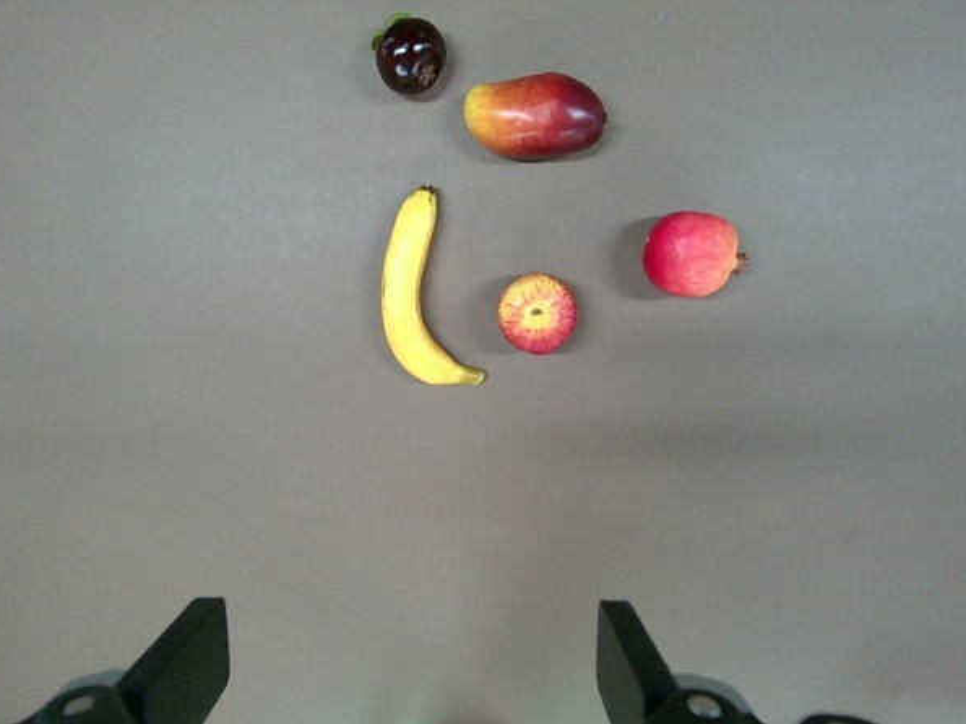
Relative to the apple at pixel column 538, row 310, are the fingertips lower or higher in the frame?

lower

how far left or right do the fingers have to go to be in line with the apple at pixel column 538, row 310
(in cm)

right: 8.5

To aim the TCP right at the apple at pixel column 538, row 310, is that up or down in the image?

up

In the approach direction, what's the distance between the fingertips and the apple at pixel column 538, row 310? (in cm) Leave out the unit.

39.9

